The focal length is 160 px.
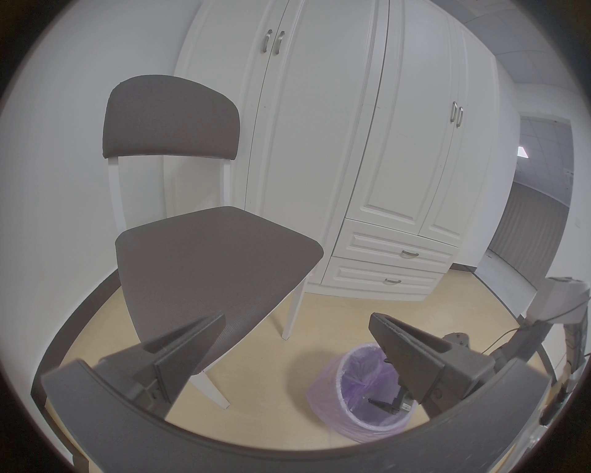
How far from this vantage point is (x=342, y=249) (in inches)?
27.09

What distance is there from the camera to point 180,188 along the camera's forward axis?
57.3 centimetres

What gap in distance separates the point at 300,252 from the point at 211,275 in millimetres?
181

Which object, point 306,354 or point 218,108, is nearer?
point 218,108

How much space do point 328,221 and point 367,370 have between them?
1.738 ft

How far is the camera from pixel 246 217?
44.8 centimetres

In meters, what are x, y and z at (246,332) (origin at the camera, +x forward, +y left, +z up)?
(0.174, 0.060, -0.116)

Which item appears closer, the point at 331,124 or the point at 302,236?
the point at 302,236

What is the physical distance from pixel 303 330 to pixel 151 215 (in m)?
1.029

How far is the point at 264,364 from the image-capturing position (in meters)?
0.463

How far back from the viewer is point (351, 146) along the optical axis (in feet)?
1.647

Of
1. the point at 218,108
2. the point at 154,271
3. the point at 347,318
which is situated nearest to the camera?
the point at 154,271

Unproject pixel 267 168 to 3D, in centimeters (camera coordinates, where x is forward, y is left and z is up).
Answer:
(54.8, 10.0, 24.9)

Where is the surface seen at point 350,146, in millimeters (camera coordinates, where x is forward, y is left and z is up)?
(503, -196, 323)

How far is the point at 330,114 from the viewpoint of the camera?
1.497 ft

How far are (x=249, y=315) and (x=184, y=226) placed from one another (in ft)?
0.918

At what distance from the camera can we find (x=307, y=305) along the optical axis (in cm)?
75.4

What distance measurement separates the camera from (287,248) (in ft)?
1.114

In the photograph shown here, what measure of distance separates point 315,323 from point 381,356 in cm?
36.1

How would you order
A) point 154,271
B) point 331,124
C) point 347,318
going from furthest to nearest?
point 347,318 → point 331,124 → point 154,271

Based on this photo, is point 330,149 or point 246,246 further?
point 330,149

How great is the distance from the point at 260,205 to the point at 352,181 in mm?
365

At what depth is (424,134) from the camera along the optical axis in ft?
1.486
